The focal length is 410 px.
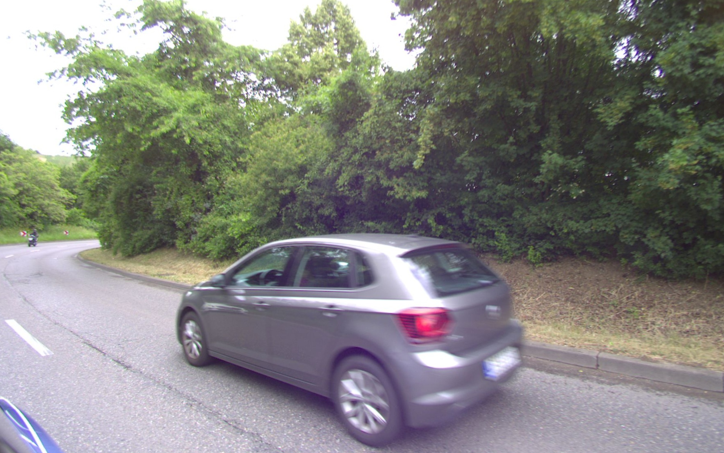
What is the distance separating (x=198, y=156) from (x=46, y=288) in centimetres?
664

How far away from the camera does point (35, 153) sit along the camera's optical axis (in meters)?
52.2

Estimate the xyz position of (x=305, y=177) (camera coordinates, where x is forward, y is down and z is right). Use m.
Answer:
(10.83, -1.26, -1.51)

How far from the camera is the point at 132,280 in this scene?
13081 mm

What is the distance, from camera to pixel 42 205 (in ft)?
163

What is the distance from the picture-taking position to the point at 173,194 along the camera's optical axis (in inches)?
604

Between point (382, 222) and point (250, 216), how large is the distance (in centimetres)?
415

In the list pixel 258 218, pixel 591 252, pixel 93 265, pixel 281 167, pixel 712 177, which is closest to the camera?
pixel 712 177

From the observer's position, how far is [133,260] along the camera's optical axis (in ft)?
64.5

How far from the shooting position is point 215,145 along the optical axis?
48.2 feet

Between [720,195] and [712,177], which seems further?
[712,177]

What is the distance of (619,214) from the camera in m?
6.18

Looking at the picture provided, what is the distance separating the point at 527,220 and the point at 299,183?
5456 millimetres

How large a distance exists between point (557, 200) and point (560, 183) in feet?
1.29

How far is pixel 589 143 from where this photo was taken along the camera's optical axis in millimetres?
7376

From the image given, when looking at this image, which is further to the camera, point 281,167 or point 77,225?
point 77,225

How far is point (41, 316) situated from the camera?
23.9 ft

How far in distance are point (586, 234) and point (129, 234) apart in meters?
20.7

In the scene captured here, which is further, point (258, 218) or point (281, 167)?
point (258, 218)

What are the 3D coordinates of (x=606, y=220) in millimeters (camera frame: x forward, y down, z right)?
(7165, -102, 4259)

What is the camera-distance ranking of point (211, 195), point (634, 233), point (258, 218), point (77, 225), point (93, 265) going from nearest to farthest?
1. point (634, 233)
2. point (258, 218)
3. point (211, 195)
4. point (93, 265)
5. point (77, 225)

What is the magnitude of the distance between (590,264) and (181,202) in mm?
13109

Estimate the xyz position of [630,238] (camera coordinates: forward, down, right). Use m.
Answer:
(6.11, 0.17, 3.98)
